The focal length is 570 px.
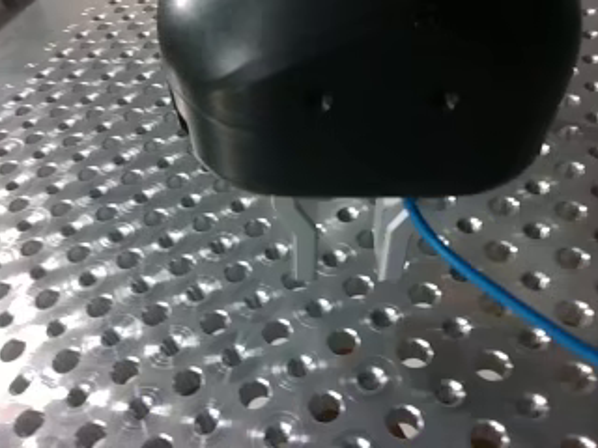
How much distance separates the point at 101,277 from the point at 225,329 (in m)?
0.05

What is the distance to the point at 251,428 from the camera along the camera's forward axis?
0.483 ft

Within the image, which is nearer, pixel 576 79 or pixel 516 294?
pixel 516 294

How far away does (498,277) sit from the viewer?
16.8 centimetres

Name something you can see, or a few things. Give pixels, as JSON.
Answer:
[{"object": "cable", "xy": [537, 323]}]

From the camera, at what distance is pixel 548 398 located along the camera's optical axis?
14.1 cm

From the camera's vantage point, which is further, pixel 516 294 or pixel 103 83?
pixel 103 83

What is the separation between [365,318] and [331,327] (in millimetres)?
10

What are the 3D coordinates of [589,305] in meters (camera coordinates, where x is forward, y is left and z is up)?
(0.157, -0.081, -0.023)

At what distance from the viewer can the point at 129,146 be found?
0.24 m

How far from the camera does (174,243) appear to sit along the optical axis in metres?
0.20

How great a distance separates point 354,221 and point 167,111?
11.3 centimetres

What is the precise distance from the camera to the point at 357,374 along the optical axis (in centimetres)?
15.3

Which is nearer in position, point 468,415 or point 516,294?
point 468,415

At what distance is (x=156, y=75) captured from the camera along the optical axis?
28.0cm

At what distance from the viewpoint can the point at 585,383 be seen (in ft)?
0.47

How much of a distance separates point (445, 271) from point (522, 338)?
0.098ft

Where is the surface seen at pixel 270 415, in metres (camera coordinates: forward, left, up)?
(0.149, 0.008, -0.051)
